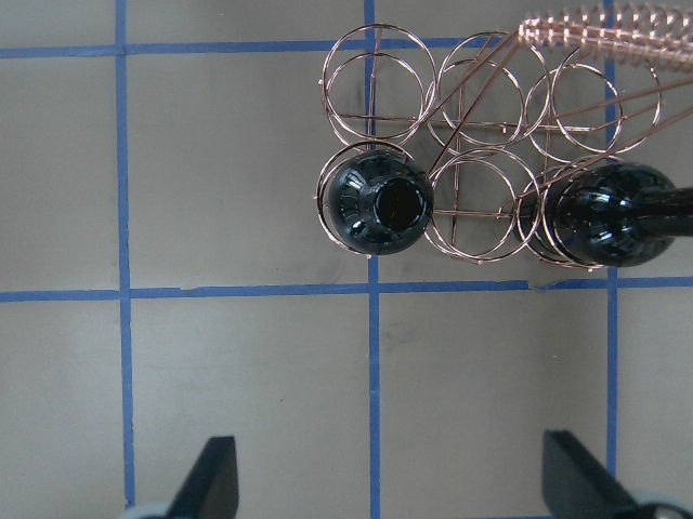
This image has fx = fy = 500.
1. Which is farther from the spot the photo was taken from, the spot at (226, 469) or the spot at (91, 181)?
I'd go with the spot at (91, 181).
2. What's the camera's distance to the spot at (526, 418) (inches)?
19.8 in, roughly.
3. Could you check if the spot at (217, 269) is closer to the camera than 9 in?
No.
